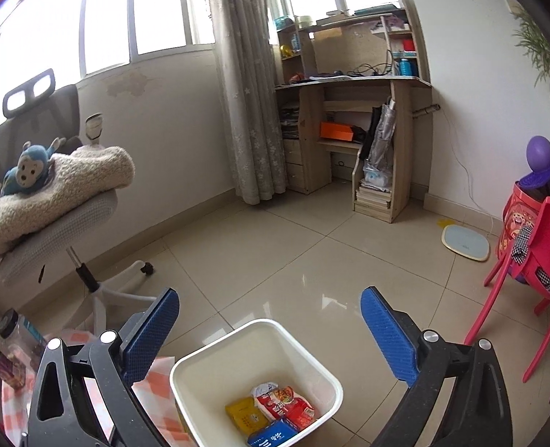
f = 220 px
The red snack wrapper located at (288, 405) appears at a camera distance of 0.380 m.
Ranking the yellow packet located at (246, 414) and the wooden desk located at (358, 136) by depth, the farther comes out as the wooden desk.
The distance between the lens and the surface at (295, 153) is 1.331 m.
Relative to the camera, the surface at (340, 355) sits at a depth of 0.530 m.
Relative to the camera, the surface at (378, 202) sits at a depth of 1.046 m.
